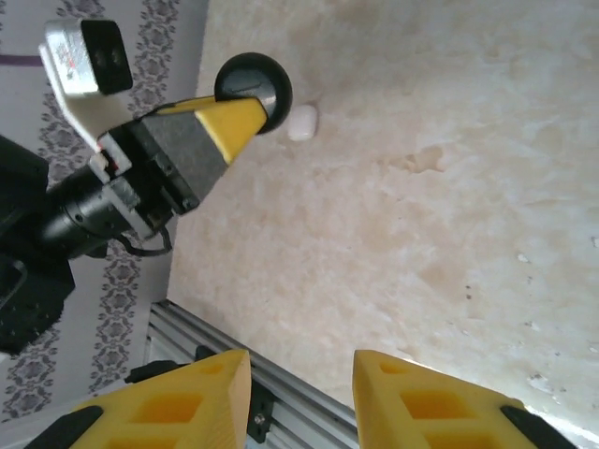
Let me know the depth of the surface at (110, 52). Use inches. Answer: Approx. 8.8 inches.
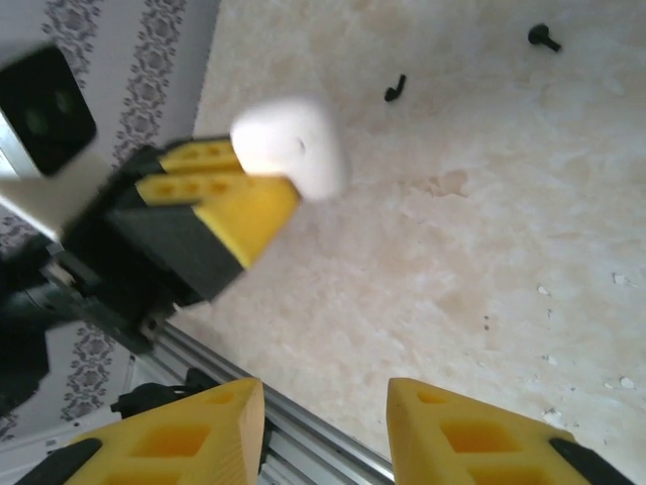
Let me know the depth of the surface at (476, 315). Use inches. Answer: Approx. 13.8 inches.
